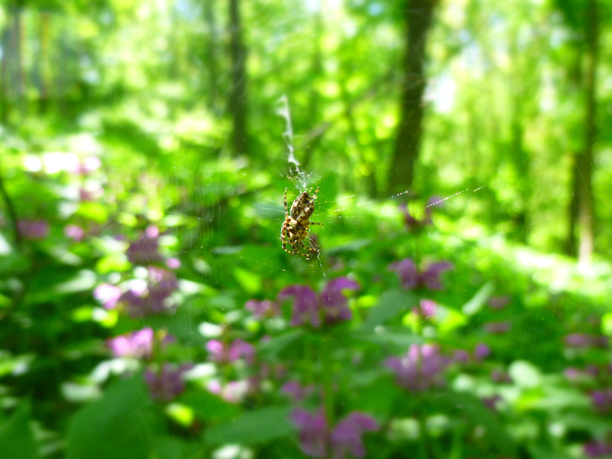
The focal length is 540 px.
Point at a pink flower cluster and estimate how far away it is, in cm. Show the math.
Pixel: (319, 302)
Opposite edges: (279, 300), (358, 288)
Size in pixels = sqrt((358 - 279)^2 + (300 - 288)^2) = 80 px
Real size ≈ 4.7 cm
Distance from the camera = focal length * real size / size in pixels = 540 * 4.7 / 80 = 31.7 cm
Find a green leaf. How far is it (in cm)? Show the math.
Pixel: (253, 427)
Opposite edges: (204, 437), (290, 420)
Size in pixels = sqrt((290 - 204)^2 + (437 - 420)^2) = 88 px
Real size ≈ 6.4 cm
Distance from the camera = focal length * real size / size in pixels = 540 * 6.4 / 88 = 39.3 cm
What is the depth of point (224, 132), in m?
0.459
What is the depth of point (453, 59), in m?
0.404
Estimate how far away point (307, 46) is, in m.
0.461
